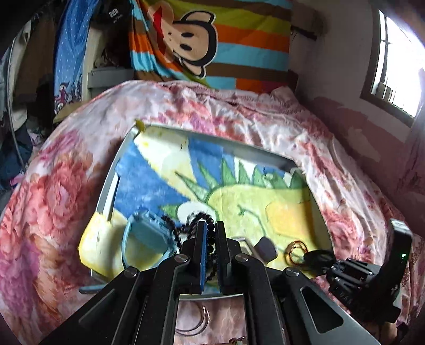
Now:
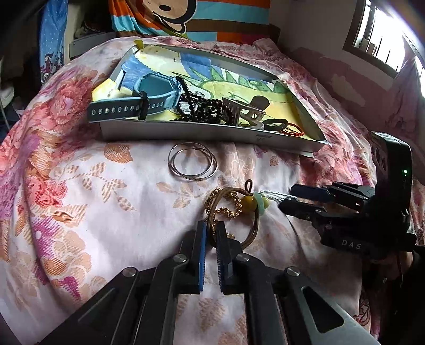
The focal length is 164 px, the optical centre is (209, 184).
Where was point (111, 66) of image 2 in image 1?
[109, 151]
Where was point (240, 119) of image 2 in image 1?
hidden
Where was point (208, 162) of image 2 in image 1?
[201, 316]
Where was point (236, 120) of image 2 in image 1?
hidden
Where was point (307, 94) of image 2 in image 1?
[324, 165]
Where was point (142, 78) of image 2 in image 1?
[133, 219]
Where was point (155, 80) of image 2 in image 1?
[147, 229]
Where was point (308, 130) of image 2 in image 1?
[319, 239]
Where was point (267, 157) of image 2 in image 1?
hidden
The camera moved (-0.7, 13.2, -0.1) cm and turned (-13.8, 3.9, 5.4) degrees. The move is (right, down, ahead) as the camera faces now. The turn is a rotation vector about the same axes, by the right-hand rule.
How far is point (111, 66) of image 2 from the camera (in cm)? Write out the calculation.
Same point in image 1: (109, 151)
Lens distortion: too large to triangulate
Depth ~ 20.4 cm
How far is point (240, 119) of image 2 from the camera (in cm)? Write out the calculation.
Same point in image 1: hidden, so can't triangulate
Depth ~ 18.7 cm
